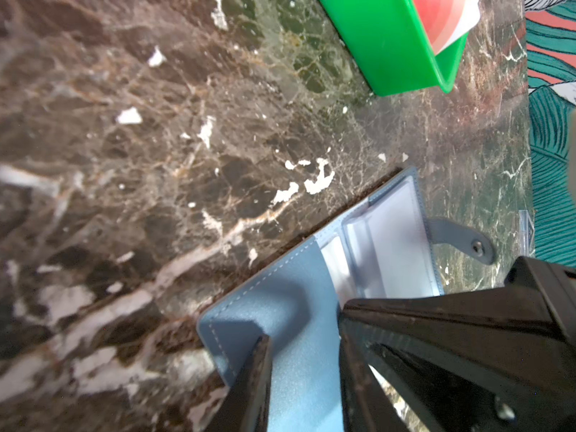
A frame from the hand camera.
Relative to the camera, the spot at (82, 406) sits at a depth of 7 cm.
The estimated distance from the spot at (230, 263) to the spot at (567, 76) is 69 cm.
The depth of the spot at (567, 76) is 41 cm.
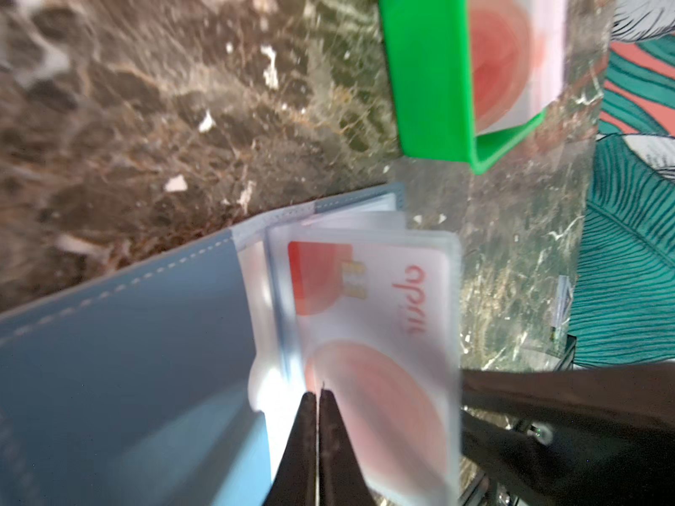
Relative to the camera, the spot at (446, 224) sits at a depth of 19 cm.
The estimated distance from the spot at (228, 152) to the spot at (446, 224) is 15 cm.
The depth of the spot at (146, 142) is 7 cm.
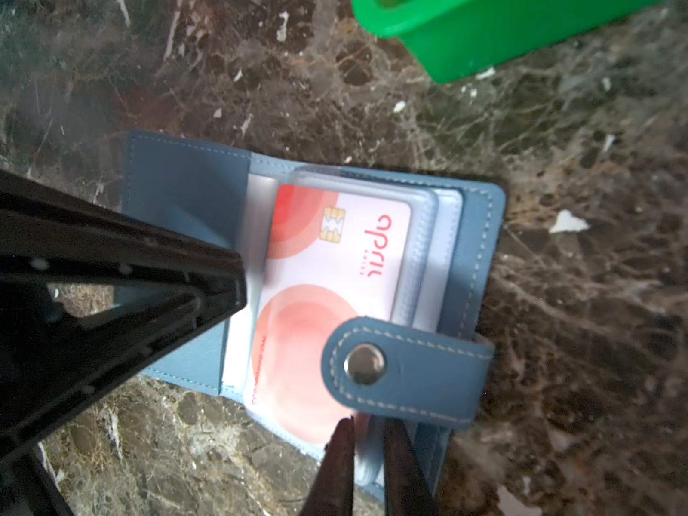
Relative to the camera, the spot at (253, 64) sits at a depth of 15 cm.
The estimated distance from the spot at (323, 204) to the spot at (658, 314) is 10 cm.
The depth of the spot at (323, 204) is 10 cm.
